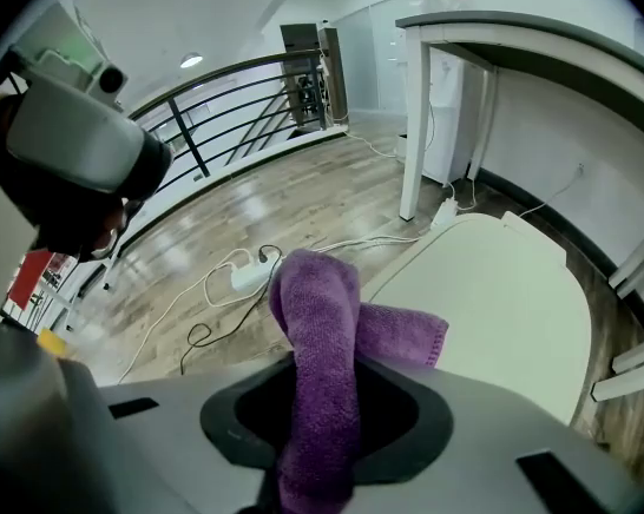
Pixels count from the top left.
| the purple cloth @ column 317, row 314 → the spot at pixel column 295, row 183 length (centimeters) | 127.5 |
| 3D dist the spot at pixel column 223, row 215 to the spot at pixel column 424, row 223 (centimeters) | 122.8 |
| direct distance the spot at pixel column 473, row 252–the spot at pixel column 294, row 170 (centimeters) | 151.0 |
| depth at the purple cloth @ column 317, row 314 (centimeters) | 9.5 |
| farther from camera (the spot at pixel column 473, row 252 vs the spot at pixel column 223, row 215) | spot at pixel column 223, row 215 |
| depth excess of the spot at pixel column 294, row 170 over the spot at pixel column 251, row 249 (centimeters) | 57.4 |
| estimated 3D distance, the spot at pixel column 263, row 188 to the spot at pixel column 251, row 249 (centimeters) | 68.2 |
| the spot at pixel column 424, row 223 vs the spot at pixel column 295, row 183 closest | spot at pixel column 424, row 223 |
